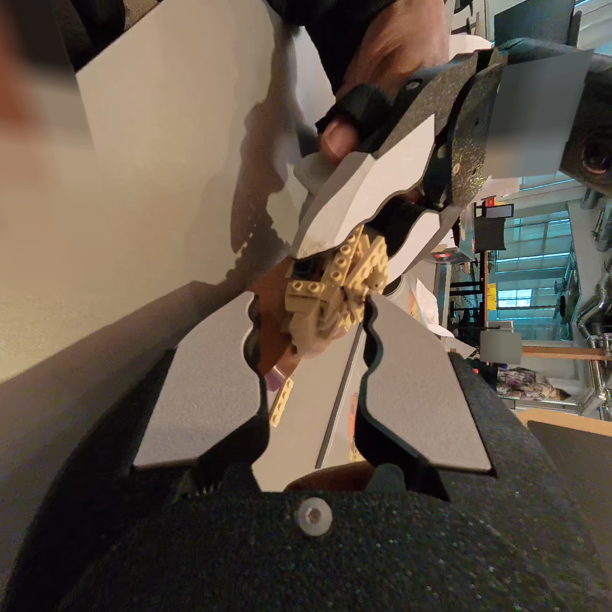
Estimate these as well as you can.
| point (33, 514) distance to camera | 4 in |
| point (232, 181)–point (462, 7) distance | 183 in |
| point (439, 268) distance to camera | 27 in |
